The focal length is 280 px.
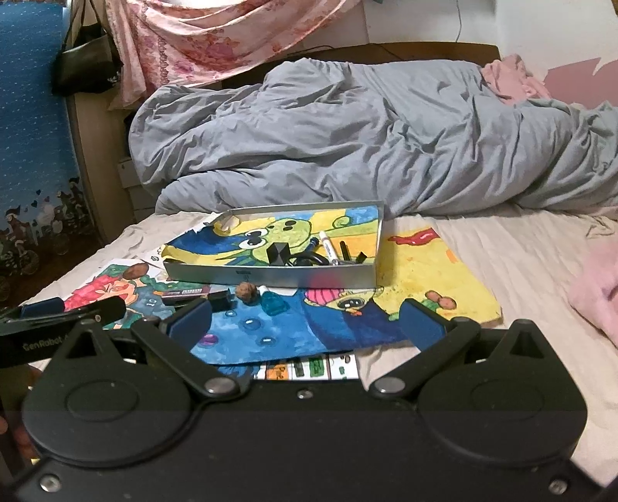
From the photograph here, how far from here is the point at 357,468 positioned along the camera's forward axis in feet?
0.112

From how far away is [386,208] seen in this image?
1.817ft

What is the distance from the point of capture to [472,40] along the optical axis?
1.009 m

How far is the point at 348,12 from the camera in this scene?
1132 mm

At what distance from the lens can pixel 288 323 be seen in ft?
1.054

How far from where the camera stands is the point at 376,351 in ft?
0.839

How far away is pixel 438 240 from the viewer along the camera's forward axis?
428 mm

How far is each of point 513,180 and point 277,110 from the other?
59.1 centimetres

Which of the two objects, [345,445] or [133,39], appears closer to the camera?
[345,445]

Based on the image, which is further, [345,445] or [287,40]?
[287,40]

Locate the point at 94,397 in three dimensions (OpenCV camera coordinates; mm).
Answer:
(-46, 35, 41)

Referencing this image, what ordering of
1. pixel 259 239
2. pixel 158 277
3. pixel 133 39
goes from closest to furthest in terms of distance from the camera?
pixel 158 277, pixel 259 239, pixel 133 39

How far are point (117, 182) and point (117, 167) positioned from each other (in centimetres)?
7.5

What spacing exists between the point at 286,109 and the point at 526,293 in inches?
26.66

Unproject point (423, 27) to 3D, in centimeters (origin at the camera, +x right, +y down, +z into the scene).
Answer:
(57.2, -102.7, 106.1)

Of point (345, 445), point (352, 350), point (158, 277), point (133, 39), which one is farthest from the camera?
point (133, 39)

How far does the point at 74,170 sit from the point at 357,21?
1537mm

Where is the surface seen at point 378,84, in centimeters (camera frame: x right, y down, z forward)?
(22.4, -47.3, 79.8)

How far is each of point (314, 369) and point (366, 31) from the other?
151.2 cm

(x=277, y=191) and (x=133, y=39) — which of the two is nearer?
(x=277, y=191)

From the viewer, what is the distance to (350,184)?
23.06 inches

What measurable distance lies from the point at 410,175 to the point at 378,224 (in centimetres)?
12.3

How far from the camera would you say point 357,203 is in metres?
0.574
